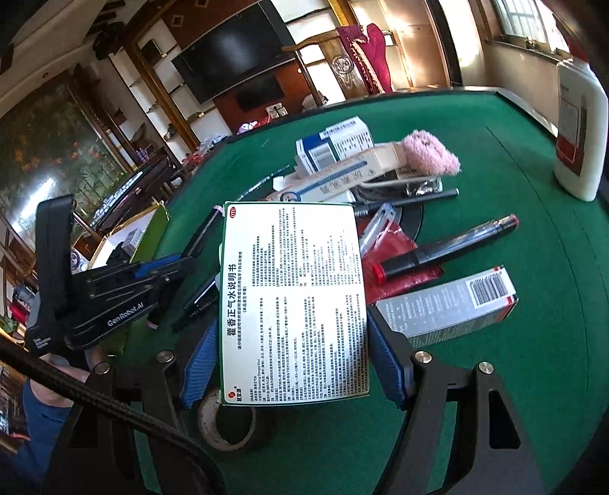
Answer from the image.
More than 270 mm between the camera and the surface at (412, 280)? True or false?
False
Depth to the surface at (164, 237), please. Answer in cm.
Approx. 41.9 cm
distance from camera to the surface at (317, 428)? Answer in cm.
Approx. 12.0 cm
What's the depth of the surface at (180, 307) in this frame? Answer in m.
Approx. 0.258 m
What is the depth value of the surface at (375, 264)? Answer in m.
Approx. 0.153 m
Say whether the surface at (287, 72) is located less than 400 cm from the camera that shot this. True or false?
True
